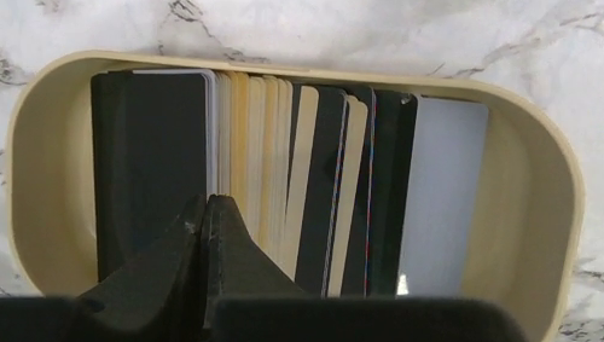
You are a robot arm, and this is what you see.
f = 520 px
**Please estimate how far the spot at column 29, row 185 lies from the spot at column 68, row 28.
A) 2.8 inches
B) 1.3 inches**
A

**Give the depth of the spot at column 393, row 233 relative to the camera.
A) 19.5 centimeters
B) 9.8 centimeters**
A

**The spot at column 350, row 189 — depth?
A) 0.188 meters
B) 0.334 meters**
A

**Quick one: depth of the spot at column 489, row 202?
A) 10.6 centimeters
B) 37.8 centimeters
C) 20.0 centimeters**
C

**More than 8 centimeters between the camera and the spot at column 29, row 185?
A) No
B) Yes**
B

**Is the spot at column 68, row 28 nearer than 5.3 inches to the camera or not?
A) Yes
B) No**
B

